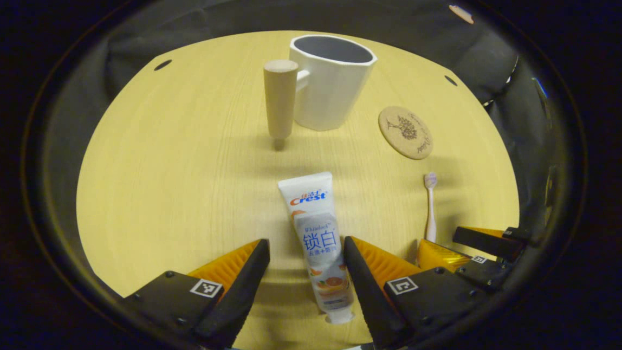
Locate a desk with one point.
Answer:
[174, 178]
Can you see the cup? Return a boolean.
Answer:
true
